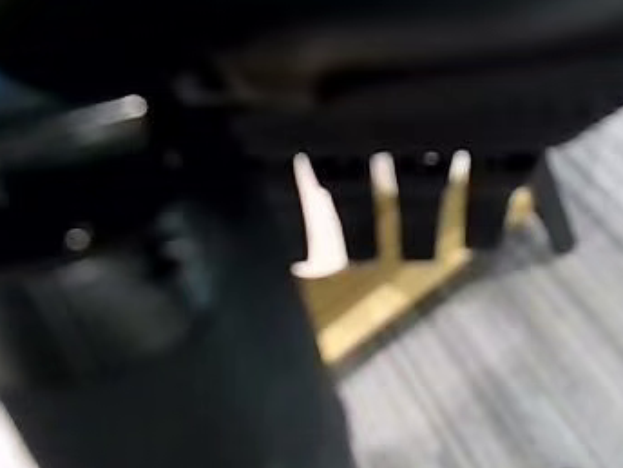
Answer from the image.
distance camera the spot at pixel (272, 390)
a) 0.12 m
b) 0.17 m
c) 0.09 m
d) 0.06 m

d

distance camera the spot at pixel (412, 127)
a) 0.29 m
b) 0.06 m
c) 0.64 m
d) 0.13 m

b

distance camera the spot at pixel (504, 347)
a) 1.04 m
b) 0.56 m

b

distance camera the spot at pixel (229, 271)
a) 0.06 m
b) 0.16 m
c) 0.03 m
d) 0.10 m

a

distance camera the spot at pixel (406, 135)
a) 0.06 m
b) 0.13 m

a

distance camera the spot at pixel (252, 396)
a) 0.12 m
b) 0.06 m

b

